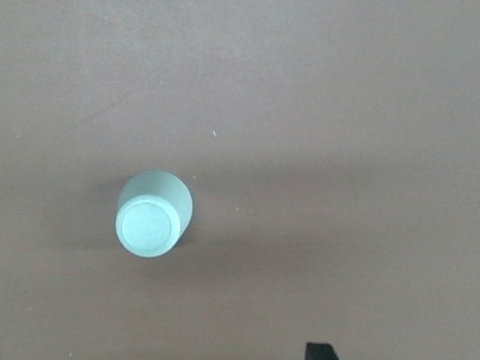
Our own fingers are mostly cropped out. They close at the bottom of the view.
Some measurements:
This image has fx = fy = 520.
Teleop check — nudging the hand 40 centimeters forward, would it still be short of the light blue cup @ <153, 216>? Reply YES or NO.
NO
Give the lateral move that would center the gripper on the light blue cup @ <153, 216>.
Left: 1.9 centimeters
